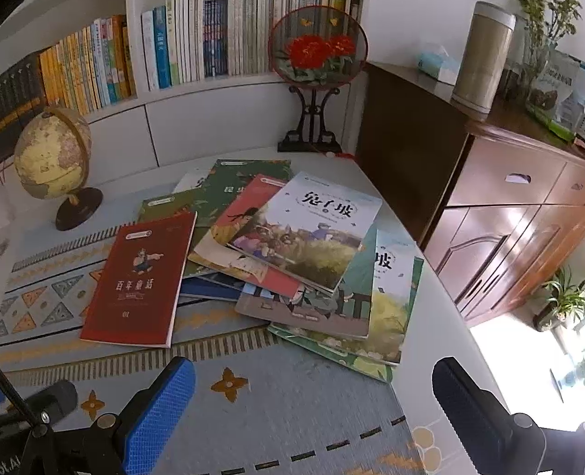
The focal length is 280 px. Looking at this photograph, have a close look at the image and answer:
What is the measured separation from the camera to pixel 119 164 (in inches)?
23.06

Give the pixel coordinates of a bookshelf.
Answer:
[200, 47]

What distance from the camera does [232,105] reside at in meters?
0.58

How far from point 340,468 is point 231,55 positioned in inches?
29.61

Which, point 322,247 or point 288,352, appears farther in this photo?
point 322,247

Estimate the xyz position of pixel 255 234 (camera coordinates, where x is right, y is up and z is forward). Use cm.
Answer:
(-5.2, 0.5, 40.5)

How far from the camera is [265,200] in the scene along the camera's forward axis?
46.9cm

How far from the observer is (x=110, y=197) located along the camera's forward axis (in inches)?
21.46

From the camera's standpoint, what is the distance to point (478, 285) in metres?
0.74

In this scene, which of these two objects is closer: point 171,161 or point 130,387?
point 130,387

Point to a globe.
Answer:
[54,157]

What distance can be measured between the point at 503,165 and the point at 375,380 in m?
0.42

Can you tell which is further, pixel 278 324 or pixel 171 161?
pixel 171 161

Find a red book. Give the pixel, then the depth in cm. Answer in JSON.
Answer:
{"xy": [138, 280], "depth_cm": 36.8}

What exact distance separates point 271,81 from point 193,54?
191mm

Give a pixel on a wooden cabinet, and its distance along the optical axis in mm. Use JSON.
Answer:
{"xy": [515, 211], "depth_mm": 502}

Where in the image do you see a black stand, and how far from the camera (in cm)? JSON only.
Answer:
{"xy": [313, 140], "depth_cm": 65.8}

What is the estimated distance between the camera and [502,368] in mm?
931

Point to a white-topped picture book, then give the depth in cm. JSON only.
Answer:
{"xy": [309, 230], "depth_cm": 41.7}

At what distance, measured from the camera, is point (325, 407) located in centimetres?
26.7

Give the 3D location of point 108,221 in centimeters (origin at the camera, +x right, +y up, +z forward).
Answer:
(-37.4, 4.5, 48.5)

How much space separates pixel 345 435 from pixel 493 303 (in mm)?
1072

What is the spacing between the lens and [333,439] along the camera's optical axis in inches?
9.45
